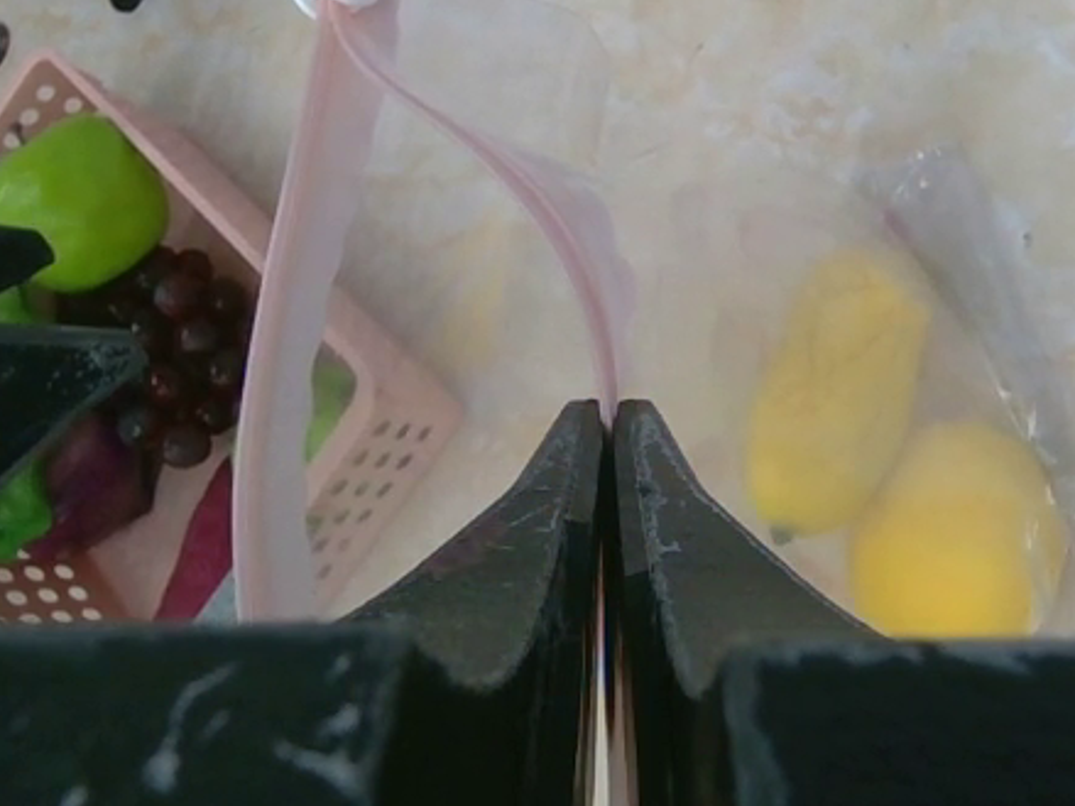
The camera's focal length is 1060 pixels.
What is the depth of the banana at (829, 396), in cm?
33.1
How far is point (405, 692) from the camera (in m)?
0.033
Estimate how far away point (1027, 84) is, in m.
0.403
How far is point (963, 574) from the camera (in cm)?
30.4
